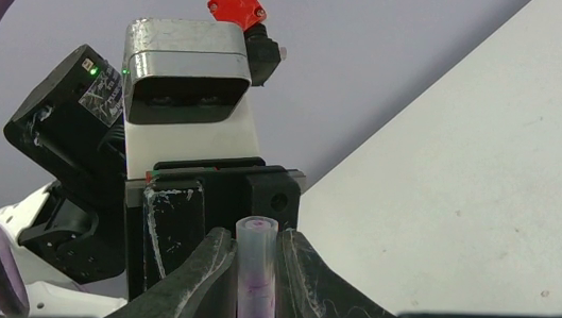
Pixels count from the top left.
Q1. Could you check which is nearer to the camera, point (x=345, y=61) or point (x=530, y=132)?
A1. Of point (x=530, y=132) and point (x=345, y=61), the one nearer the lens is point (x=530, y=132).

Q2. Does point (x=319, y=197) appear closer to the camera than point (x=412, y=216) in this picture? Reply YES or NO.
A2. NO

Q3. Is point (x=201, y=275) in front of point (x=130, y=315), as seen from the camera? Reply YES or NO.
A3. NO

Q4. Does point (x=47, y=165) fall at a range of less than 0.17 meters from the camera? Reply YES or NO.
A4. NO

